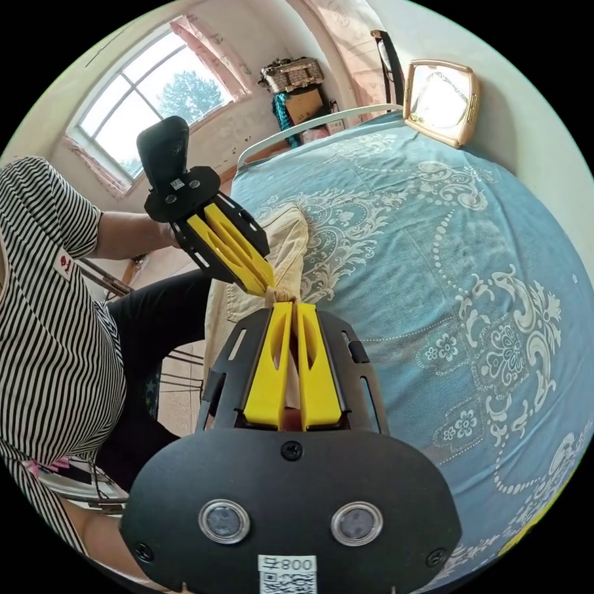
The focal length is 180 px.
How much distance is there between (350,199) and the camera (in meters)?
0.378

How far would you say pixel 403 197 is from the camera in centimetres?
32.7

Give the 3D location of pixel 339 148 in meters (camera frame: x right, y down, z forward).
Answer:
(0.157, -0.537, 0.532)

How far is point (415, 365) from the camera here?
19.3cm

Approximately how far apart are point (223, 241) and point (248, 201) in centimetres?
48.1

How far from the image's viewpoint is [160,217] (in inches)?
5.34

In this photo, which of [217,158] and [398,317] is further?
[217,158]

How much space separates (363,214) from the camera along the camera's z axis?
344mm

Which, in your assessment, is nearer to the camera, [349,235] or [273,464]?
[273,464]

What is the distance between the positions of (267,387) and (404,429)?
0.685 ft

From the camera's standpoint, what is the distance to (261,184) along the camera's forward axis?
1.888 ft

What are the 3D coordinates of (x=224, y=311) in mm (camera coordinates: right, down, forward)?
(-137, 27, 329)

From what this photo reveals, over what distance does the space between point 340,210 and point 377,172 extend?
0.182 m

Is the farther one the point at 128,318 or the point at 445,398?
the point at 128,318

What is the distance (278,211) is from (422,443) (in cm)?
50.0

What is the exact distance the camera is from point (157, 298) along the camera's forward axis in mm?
364

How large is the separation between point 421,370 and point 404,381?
1.03 inches

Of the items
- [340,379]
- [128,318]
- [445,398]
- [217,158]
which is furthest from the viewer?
[217,158]

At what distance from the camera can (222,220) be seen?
154mm

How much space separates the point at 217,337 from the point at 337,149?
71.2 cm

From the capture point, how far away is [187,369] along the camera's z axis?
0.965 m

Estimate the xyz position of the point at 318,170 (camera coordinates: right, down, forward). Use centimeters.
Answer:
(6.8, -39.3, 49.7)

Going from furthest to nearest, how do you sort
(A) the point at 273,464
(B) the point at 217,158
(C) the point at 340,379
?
1. (B) the point at 217,158
2. (C) the point at 340,379
3. (A) the point at 273,464
